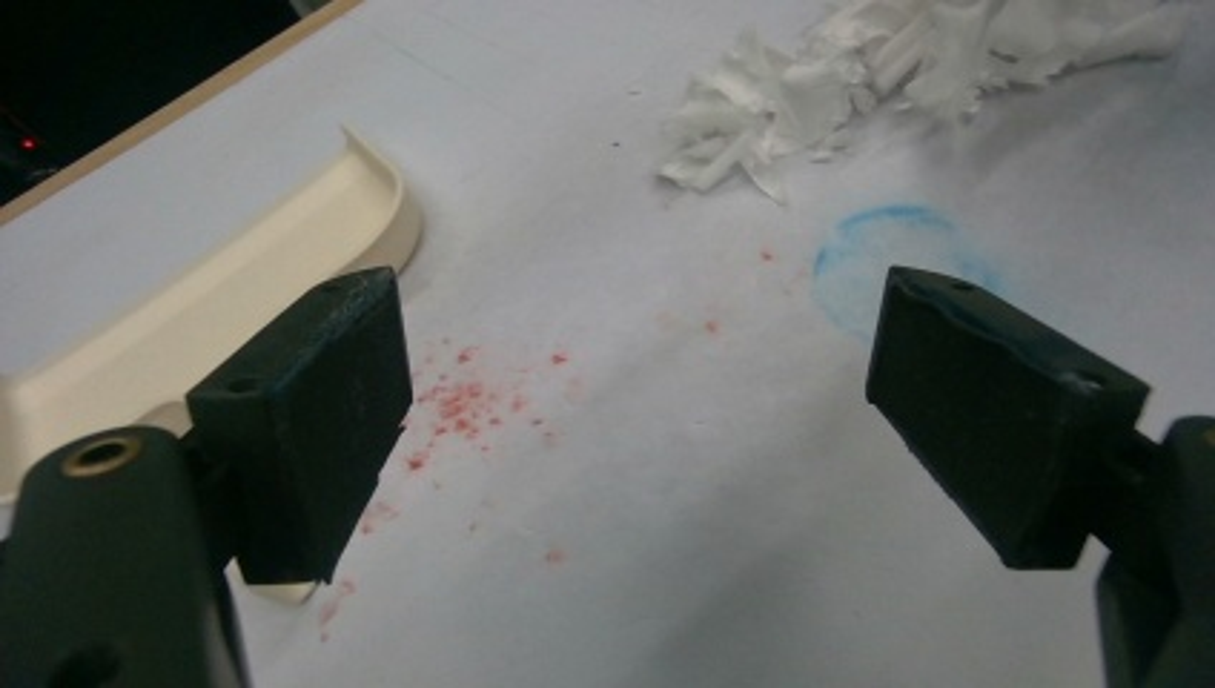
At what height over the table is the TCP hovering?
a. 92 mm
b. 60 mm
b. 60 mm
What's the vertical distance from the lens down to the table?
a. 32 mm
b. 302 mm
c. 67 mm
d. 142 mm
d. 142 mm
